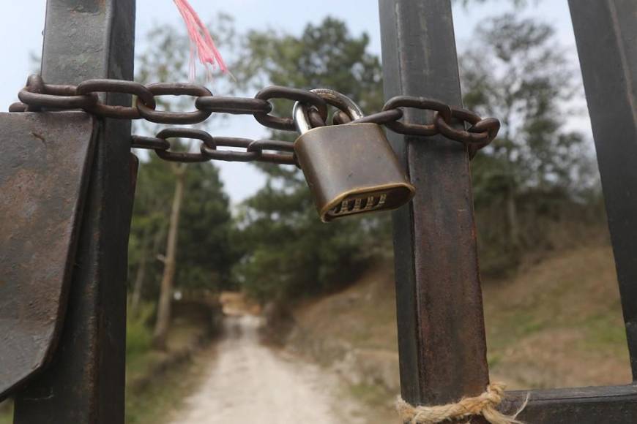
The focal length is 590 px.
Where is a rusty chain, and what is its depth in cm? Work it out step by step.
Position in the image: (243, 104)
Opposite edges: (12, 104), (496, 130)
Size in pixels = √((496 − 12)² + (130 − 104)²) = 485 px
Physical size ≈ 26.3 cm
Distance from the camera = focal length × physical size / size in pixels = 590 × 26.3 / 485 = 32.0 cm
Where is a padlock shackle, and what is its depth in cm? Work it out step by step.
Position in the image: (330, 99)
Opposite edges: (292, 115), (354, 101)
Size in pixels = √((354 − 292)² + (115 − 101)²) = 64 px
Physical size ≈ 3.7 cm
Distance from the camera = focal length × physical size / size in pixels = 590 × 3.7 / 64 = 34.1 cm
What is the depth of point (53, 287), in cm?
28.0
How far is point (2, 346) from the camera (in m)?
0.276
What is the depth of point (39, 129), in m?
0.300
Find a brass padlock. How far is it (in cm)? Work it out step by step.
Position in the image: (348, 163)
Opposite edges: (299, 103), (386, 210)
Size in pixels = √((386 − 299)² + (210 − 103)²) = 138 px
Physical size ≈ 7.3 cm
Distance from the camera = focal length × physical size / size in pixels = 590 × 7.3 / 138 = 31.2 cm
